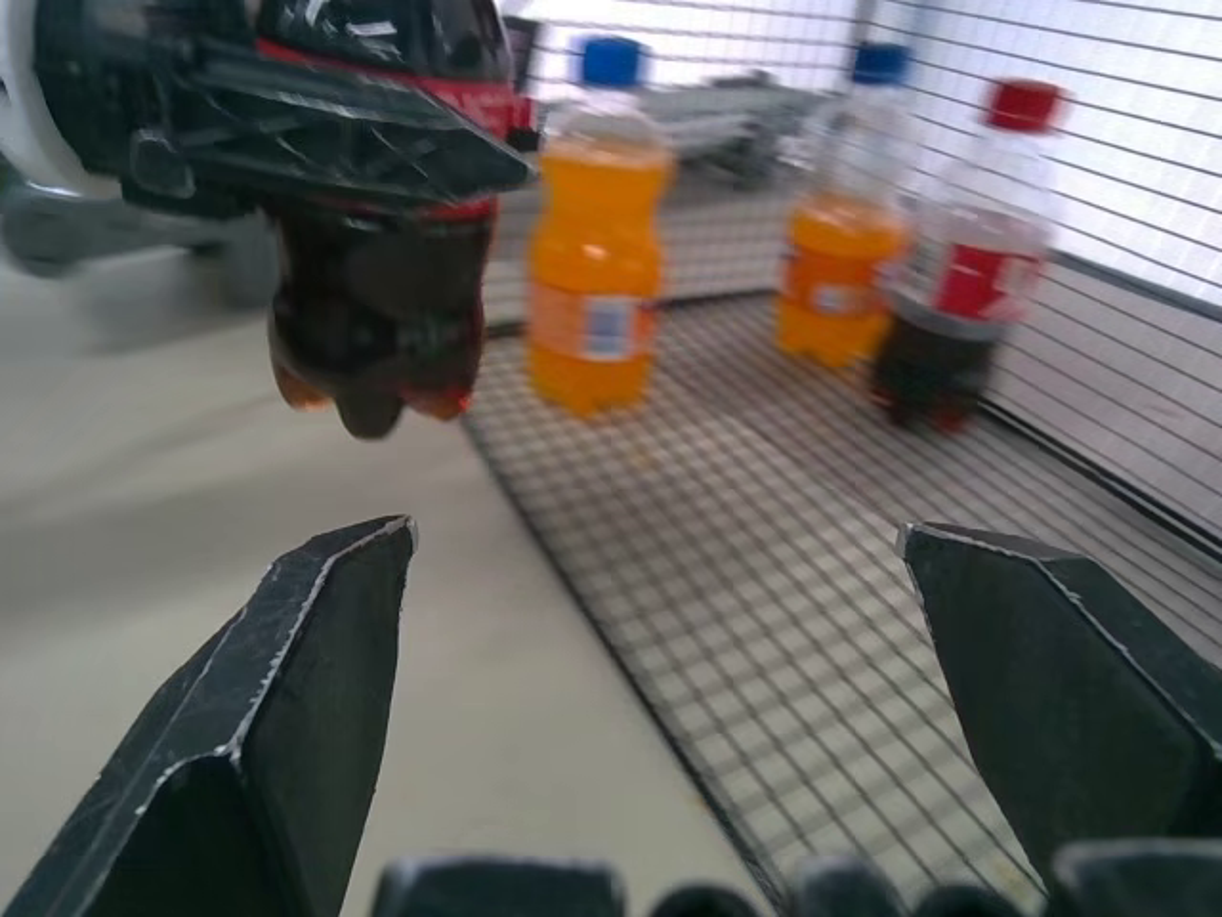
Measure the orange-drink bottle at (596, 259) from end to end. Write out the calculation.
Actual span ~ 15.9 cm
Opposite edges: (582, 415), (617, 39)
Apparent span = sqrt((617 - 582)**2 + (415 - 39)**2) = 378 px
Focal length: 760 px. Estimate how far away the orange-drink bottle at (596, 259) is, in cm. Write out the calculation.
Depth = focal length * actual span / apparent span = 760 * 15.9 / 378 = 32.0 cm
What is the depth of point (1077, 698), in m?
0.069
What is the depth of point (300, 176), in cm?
15.1
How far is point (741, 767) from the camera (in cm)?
22.3
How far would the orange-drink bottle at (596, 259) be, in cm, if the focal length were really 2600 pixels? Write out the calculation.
Depth = focal length * actual span / apparent span = 2600 * 15.9 / 378 = 109.4 cm
